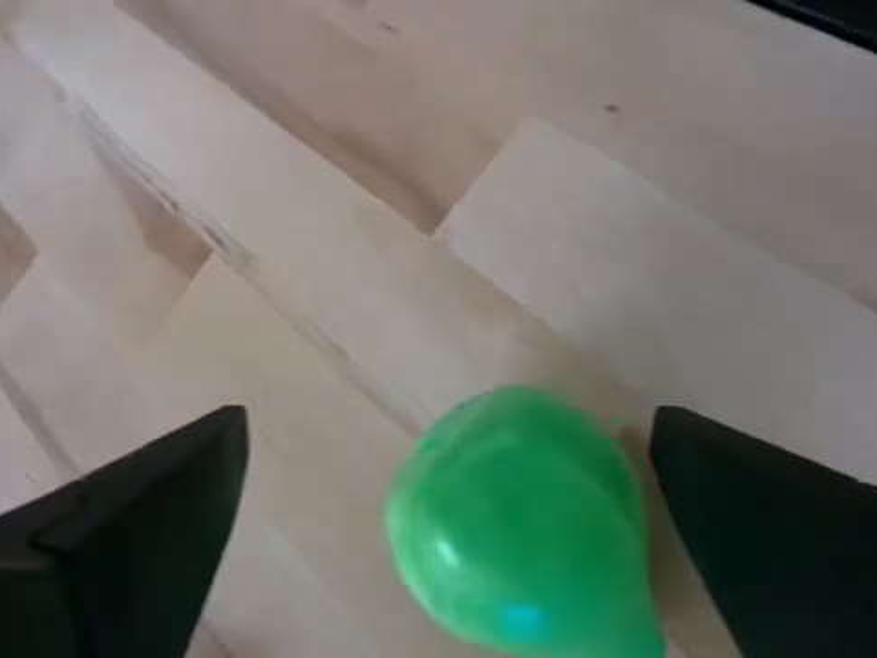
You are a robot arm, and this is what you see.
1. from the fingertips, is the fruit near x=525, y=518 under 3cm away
yep
